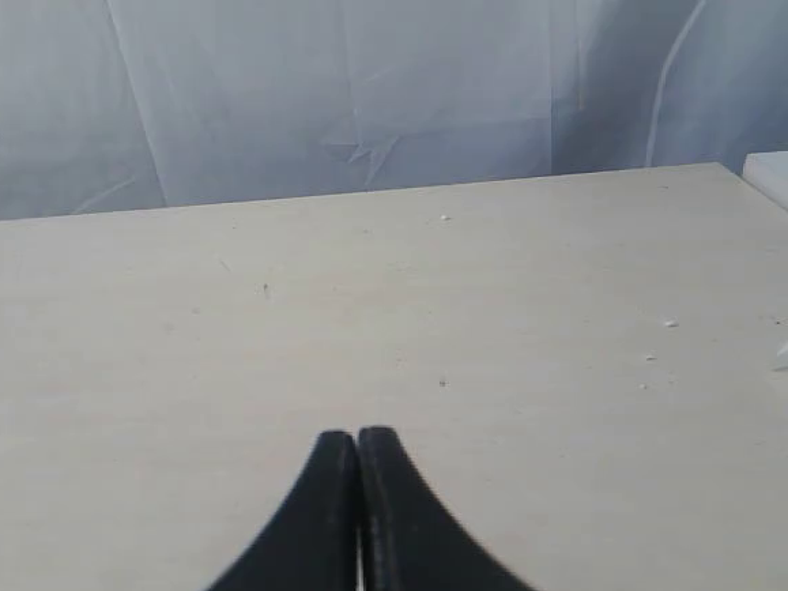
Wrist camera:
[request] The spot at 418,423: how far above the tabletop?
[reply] About 0.0 cm
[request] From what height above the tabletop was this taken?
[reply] About 27.0 cm
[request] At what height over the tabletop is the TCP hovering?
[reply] About 17.8 cm
